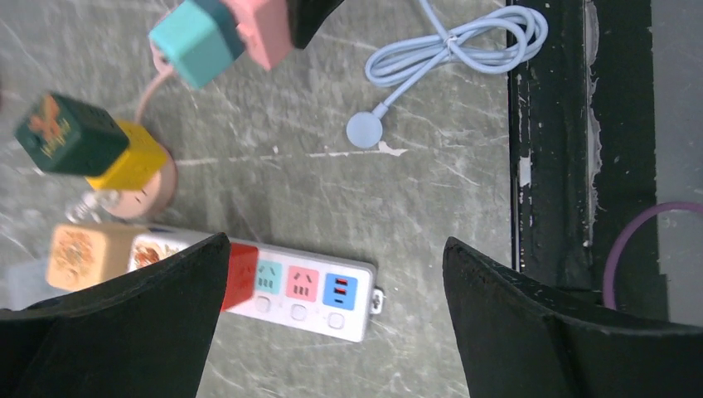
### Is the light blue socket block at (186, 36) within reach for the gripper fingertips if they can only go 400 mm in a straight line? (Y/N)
Y

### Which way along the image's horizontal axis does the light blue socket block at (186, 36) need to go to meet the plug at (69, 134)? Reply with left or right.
left

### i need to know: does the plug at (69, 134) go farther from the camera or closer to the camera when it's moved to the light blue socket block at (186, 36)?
closer

